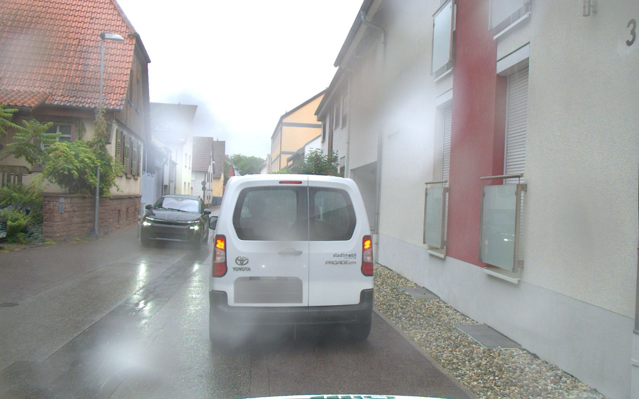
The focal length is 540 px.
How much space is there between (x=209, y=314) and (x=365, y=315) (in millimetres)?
1576

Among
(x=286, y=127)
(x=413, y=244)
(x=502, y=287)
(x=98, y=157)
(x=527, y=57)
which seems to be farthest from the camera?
(x=286, y=127)

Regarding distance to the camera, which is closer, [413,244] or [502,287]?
[502,287]

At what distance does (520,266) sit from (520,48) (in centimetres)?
247

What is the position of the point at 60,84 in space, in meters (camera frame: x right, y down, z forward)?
(-9.34, -3.78, 19.01)

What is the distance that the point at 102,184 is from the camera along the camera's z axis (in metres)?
17.9

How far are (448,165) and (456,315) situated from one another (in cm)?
266

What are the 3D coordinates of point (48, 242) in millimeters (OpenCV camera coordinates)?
(-7750, 1240, 15093)

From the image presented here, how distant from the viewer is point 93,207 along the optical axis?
17465 mm

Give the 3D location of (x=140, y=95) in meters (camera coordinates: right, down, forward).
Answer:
(-8.57, -4.48, 24.97)

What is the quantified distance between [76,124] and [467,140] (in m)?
15.2

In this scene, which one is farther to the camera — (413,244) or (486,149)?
(413,244)

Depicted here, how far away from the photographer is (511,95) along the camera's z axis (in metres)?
6.87

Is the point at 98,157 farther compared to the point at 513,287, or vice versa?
the point at 98,157

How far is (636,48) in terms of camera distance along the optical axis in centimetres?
430

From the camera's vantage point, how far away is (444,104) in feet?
30.6

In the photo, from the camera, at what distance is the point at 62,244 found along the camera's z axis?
50.0 ft

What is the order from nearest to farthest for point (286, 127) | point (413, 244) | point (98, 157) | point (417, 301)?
point (417, 301) → point (413, 244) → point (98, 157) → point (286, 127)

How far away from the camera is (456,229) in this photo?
827 centimetres

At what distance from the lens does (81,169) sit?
637 inches

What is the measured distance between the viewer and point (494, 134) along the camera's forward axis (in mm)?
7013

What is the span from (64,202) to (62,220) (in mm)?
490

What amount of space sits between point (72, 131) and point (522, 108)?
1640cm
